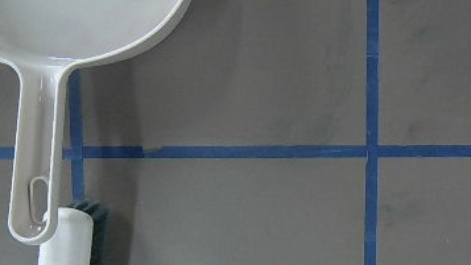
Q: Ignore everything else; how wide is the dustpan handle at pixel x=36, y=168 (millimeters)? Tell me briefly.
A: I'd say 30mm.
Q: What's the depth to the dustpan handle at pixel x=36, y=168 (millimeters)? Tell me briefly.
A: Maybe 433mm.
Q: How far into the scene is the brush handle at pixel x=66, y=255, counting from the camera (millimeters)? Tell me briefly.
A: Close to 463mm.
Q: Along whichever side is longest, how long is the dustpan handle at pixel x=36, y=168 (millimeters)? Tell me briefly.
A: Around 124mm, longest side.
